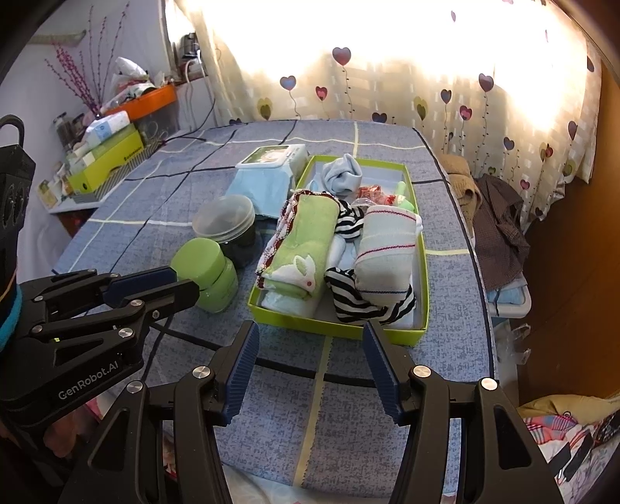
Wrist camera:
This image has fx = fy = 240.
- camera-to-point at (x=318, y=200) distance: 0.236 meters.
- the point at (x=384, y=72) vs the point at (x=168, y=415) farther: The point at (x=384, y=72).
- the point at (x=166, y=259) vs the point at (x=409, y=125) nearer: The point at (x=166, y=259).
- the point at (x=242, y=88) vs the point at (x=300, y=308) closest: The point at (x=300, y=308).
